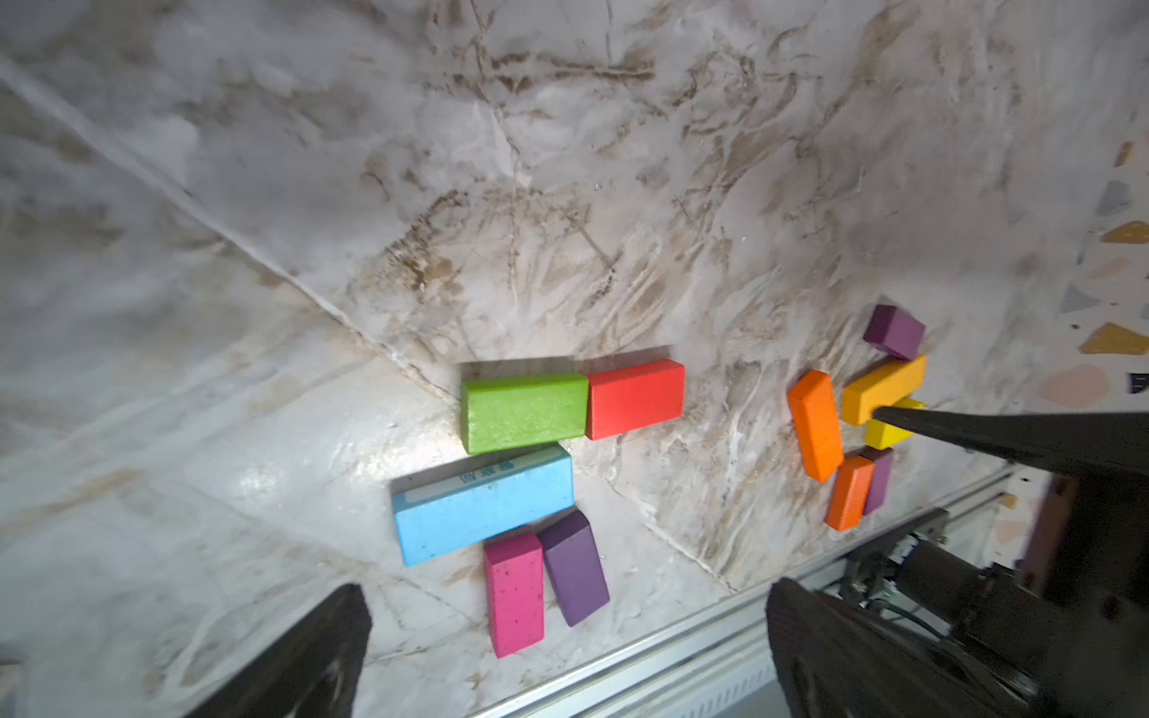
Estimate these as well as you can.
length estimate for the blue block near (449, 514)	0.084m
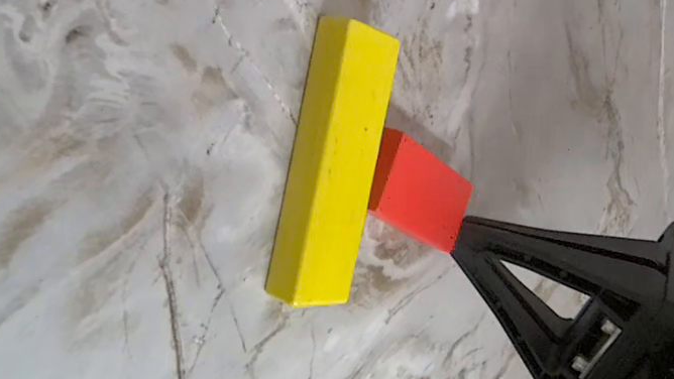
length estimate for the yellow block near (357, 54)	0.088m
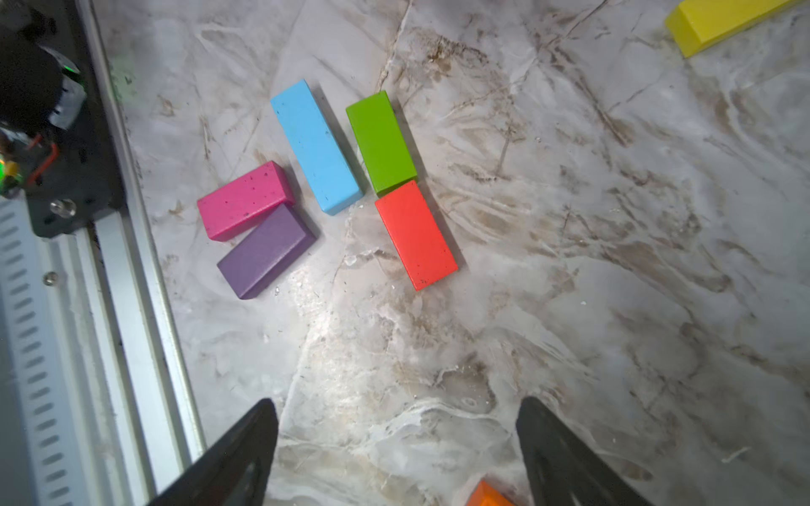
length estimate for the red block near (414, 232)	0.060m
